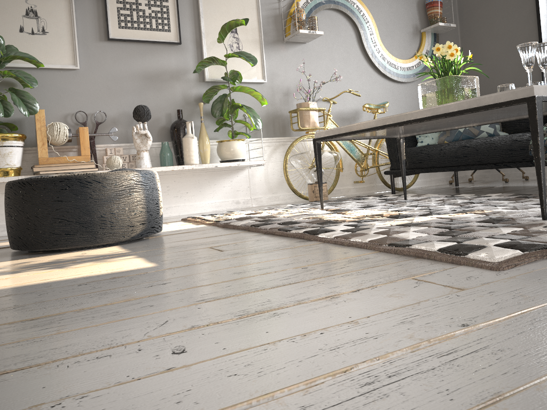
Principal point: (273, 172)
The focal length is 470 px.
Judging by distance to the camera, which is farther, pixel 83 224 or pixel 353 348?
pixel 83 224

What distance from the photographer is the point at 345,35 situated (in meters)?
4.70

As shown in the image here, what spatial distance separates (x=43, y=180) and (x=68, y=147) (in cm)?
148

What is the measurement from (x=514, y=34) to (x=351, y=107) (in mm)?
1884

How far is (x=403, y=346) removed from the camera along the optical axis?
672 millimetres

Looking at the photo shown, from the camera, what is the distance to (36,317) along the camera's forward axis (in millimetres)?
1012

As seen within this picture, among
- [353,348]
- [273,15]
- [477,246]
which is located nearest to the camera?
[353,348]

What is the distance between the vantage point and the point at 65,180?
2.05 metres

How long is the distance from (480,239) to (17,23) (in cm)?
333

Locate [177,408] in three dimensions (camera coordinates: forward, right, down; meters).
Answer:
(0.55, -0.11, 0.27)

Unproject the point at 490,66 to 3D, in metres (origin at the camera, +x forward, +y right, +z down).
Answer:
(5.14, 2.36, -1.15)

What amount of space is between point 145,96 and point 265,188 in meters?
1.28

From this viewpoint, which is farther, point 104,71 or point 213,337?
point 104,71

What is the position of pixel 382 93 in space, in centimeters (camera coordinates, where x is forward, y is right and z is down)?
(489, 113, -82)

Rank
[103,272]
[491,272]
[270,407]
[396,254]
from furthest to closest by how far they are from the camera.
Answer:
[103,272] > [396,254] > [491,272] > [270,407]

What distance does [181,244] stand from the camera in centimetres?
201

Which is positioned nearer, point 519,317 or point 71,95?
point 519,317

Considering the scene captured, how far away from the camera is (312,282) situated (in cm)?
112

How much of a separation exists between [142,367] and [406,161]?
3613 mm

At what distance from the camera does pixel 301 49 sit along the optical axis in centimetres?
444

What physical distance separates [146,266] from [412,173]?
292cm

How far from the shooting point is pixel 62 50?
3.44 meters

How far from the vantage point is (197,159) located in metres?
3.62
